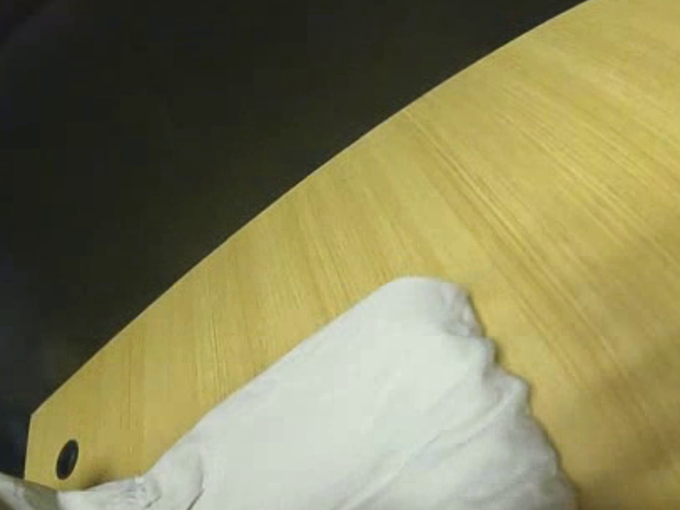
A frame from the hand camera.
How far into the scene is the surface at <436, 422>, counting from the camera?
24.8 cm.

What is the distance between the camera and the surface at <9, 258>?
47.9 cm.

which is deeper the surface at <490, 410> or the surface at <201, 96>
The surface at <201, 96>.

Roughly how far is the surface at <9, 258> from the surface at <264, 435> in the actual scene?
36.2 cm.

